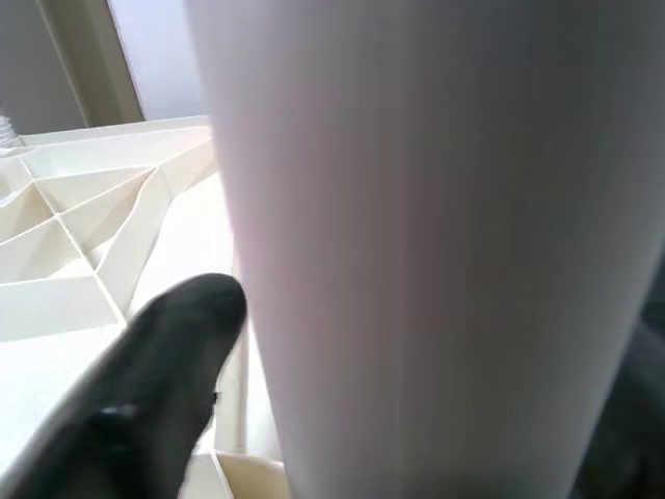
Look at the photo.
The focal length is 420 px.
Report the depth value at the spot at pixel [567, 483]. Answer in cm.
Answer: 6.6
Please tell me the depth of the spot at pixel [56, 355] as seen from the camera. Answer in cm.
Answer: 20.7
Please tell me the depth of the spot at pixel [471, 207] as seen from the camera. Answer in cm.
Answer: 4.7
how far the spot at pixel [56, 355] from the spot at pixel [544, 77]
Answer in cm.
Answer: 23.8
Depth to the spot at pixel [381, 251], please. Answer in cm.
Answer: 5.2
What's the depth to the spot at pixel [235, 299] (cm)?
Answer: 8.7
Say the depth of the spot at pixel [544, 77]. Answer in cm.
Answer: 4.4
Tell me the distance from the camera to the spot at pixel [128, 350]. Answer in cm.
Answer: 6.5
